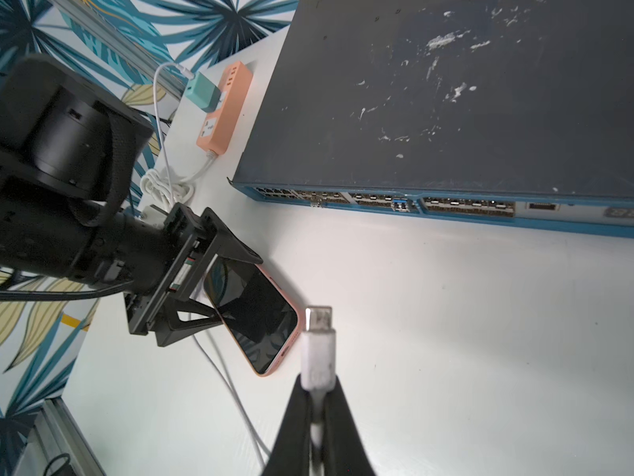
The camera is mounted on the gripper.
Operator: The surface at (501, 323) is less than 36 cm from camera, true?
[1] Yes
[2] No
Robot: [1]
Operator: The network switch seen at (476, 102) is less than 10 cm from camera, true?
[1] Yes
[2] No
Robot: [2]
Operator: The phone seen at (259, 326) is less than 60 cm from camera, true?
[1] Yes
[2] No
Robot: [1]
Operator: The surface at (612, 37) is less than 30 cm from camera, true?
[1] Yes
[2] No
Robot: [1]
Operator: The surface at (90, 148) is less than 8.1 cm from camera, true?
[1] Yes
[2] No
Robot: [2]
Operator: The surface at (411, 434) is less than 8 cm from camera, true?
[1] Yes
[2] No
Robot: [2]
